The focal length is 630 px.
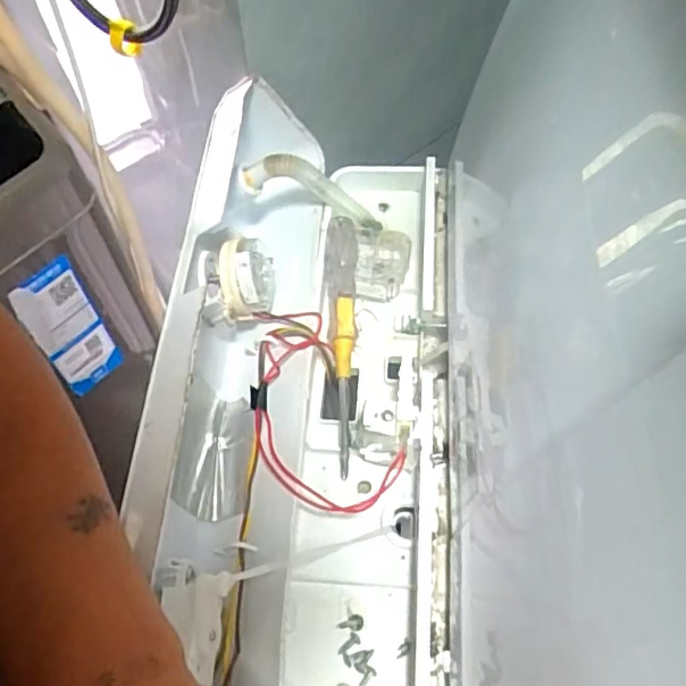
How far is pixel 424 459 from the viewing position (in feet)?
1.29

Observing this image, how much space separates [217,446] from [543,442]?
0.23m

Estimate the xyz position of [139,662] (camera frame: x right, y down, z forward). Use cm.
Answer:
(-7.8, 12.2, 24.1)

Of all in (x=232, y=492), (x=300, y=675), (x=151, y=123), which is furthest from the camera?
(x=151, y=123)

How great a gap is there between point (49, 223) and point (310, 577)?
37.2 cm

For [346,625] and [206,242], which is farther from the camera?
[206,242]

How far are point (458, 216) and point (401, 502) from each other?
219 mm

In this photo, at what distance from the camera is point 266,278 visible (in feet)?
1.52

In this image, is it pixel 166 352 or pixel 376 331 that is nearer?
pixel 166 352

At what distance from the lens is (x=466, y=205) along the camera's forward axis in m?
0.50

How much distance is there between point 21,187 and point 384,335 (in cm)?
30.7

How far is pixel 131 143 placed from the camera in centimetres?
147.7

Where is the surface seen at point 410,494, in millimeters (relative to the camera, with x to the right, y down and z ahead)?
(45, 100, 418)

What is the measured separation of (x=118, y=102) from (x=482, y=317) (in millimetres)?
1240

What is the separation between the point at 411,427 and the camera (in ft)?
1.28

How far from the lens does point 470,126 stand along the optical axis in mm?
464

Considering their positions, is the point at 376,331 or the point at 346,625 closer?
the point at 346,625

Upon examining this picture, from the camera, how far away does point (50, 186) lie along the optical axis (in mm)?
515

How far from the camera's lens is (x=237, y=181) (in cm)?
49.2

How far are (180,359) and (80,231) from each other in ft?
1.64

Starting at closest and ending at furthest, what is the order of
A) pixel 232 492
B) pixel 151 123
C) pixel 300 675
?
pixel 300 675, pixel 232 492, pixel 151 123

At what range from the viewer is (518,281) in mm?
474

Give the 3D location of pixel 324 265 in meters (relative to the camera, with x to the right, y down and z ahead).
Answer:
(-0.014, -0.058, 0.476)
